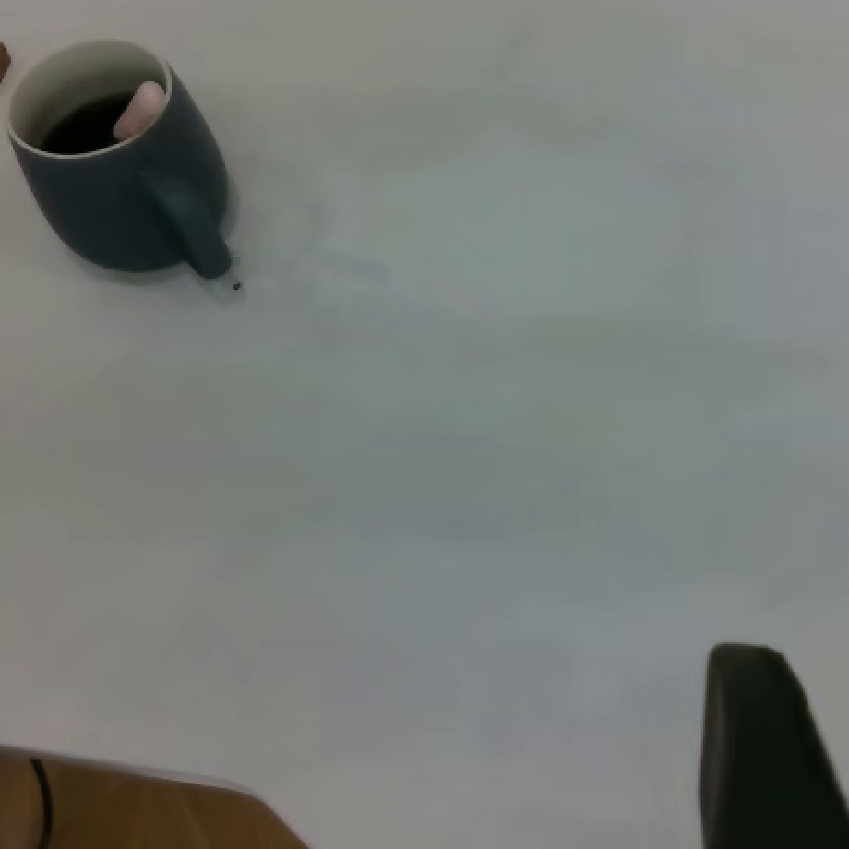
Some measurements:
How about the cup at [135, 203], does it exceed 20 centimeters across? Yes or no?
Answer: no
